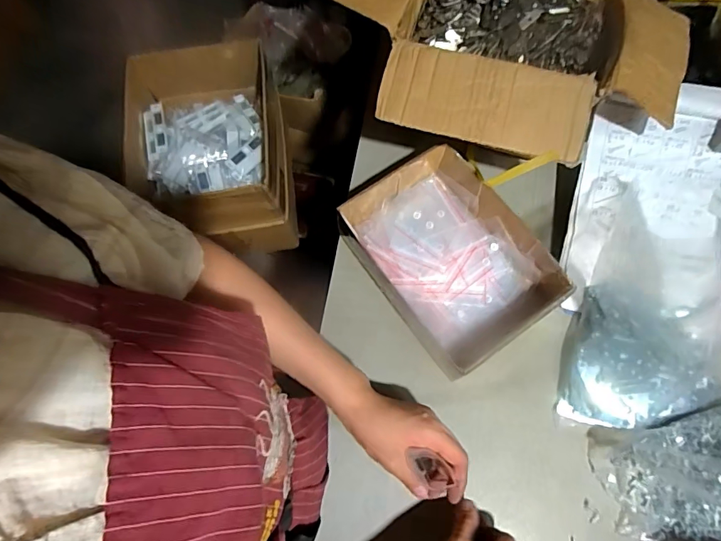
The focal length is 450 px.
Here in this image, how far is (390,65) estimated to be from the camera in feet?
1.684

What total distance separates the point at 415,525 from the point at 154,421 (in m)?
0.466

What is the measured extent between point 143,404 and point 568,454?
1.591ft

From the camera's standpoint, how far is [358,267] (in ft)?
2.043

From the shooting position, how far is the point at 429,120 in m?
0.502

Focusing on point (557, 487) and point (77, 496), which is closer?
point (77, 496)

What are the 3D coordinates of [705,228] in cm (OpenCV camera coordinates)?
(43.1, -5.3, 56.1)

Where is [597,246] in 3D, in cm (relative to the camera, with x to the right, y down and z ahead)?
(30.7, -3.0, 58.1)

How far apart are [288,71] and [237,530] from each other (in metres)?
0.941

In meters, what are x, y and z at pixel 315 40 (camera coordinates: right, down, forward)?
(-0.103, -0.530, 1.034)

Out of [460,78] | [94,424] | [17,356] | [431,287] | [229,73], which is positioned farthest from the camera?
[229,73]

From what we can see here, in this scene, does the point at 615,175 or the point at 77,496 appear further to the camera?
the point at 615,175

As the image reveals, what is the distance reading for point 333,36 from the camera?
40.05 inches

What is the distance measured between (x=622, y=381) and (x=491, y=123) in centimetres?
33.1

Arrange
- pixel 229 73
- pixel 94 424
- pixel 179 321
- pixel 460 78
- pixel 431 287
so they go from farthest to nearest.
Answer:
pixel 229 73 → pixel 431 287 → pixel 460 78 → pixel 179 321 → pixel 94 424

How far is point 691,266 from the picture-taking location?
0.557 meters

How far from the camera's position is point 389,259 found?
22.87 inches

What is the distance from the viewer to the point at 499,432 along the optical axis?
1.770ft

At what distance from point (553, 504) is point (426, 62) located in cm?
52.3

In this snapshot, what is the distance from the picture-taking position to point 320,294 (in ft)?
3.028

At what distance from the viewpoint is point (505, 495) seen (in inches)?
20.24

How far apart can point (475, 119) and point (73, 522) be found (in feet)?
1.597

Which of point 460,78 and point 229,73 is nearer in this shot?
point 460,78
